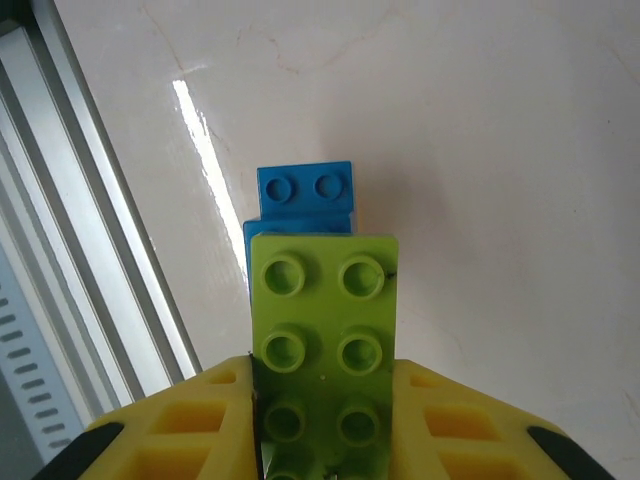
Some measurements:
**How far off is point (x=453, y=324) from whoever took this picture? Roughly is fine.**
Roughly 21 cm from the viewpoint.

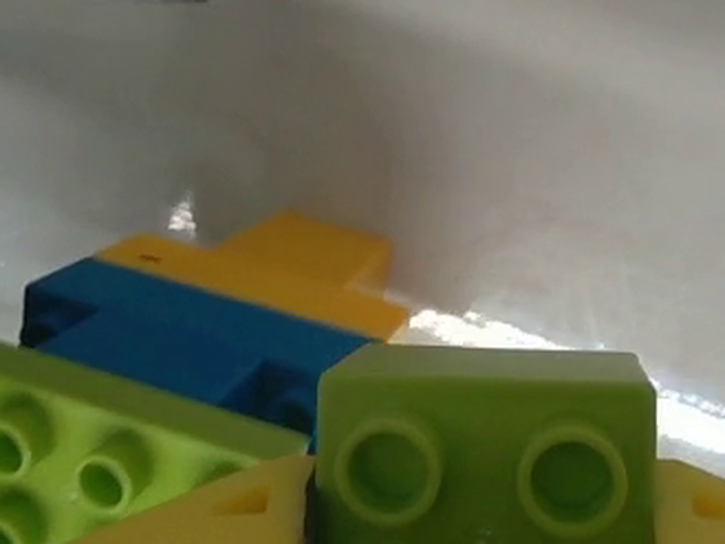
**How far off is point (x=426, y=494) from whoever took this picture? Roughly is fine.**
Roughly 8 cm from the viewpoint.

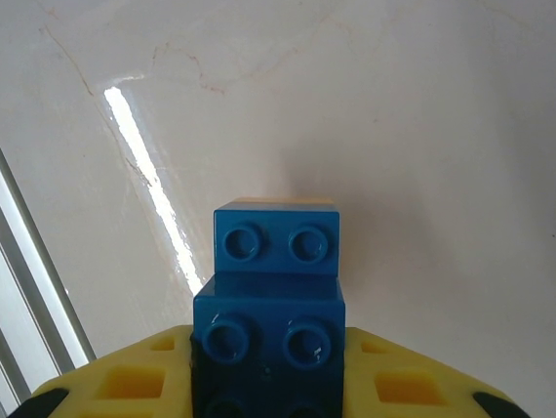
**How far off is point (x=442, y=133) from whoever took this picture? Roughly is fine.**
Roughly 16 cm from the viewpoint.

